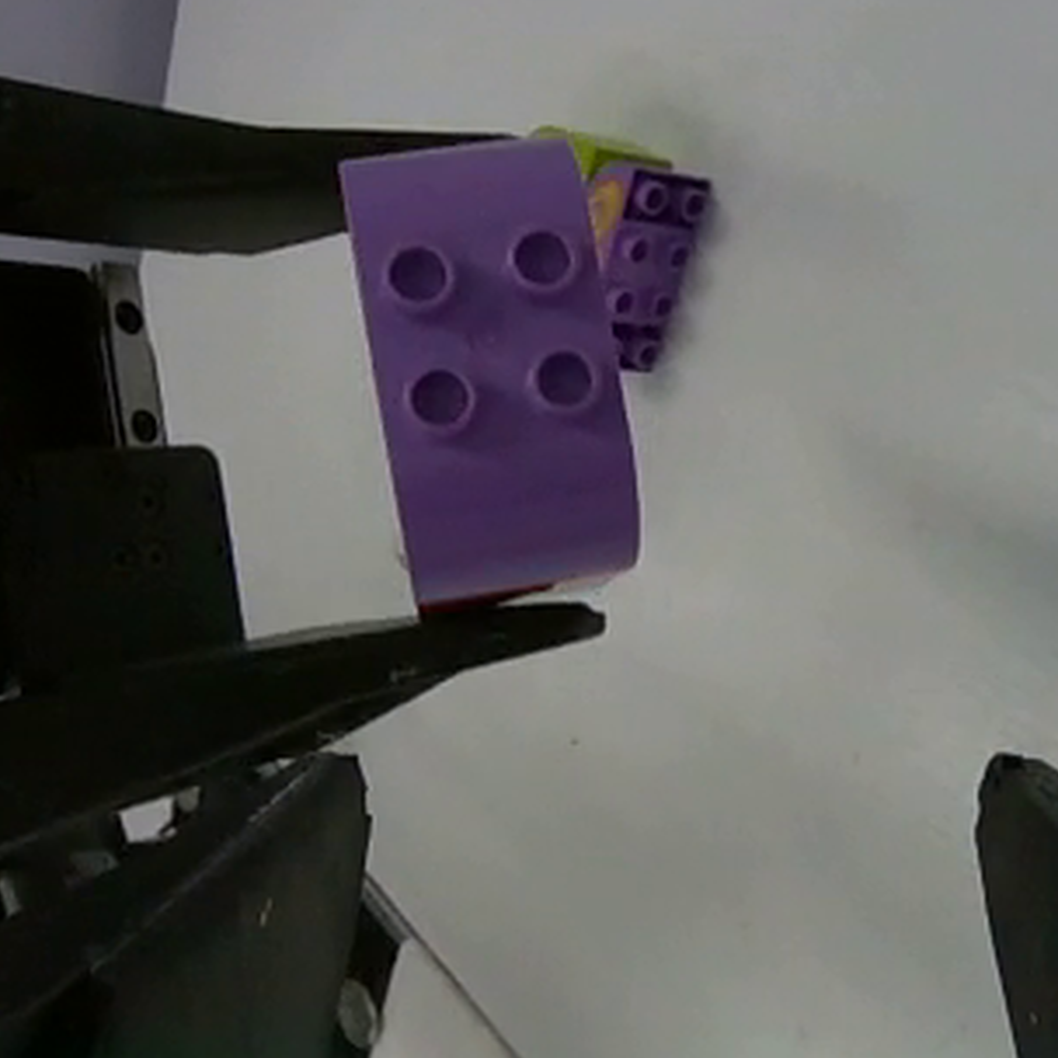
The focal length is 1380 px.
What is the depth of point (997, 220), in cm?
34.3
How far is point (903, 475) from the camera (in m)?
0.37
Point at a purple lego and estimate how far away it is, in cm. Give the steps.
Position in the image: (475, 241)
Opposite edges: (455, 146), (535, 588)
Span in pixels = √((535 − 455)² + (588 − 146)²) = 449 px
Actual span ≈ 6.0 cm
Distance = focal length × actual span ÷ span in pixels = 1380 × 6.0 ÷ 449 = 18.4 cm
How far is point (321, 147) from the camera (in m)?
0.20
